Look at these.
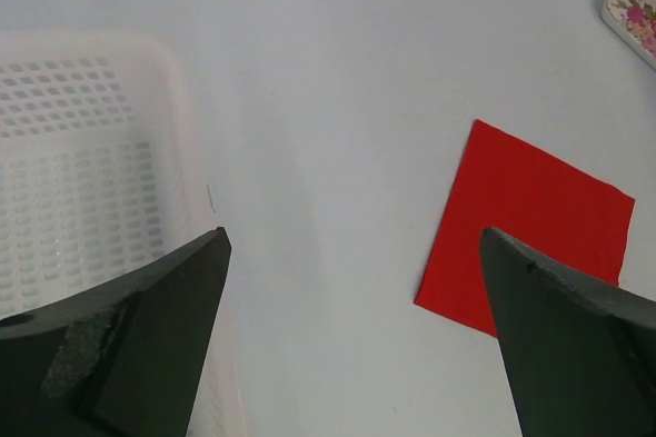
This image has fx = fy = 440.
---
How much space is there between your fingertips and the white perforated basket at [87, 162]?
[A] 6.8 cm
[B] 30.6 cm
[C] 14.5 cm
B
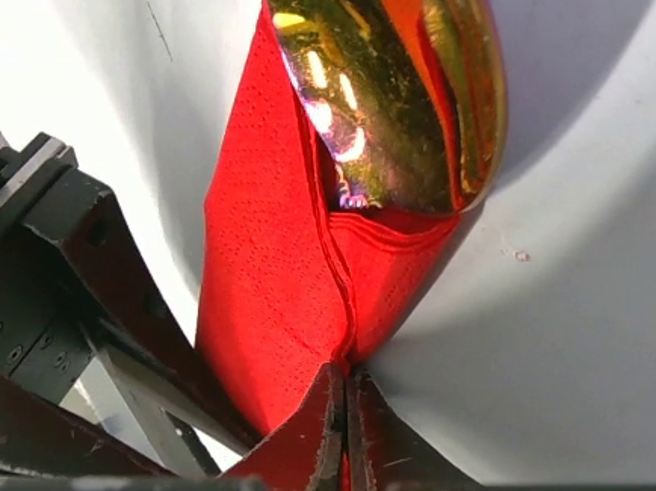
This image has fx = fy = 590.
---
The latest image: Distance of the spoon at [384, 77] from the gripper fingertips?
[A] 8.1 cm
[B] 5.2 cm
A
